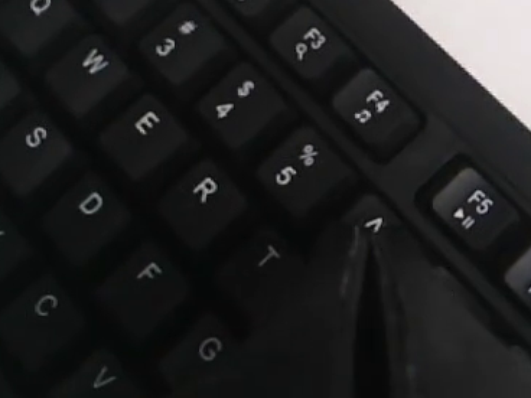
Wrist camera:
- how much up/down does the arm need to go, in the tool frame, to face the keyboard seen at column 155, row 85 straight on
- Up 3 cm.
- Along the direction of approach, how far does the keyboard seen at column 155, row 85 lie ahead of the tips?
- Roughly 4 cm.
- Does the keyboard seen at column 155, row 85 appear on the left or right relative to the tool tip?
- Left.
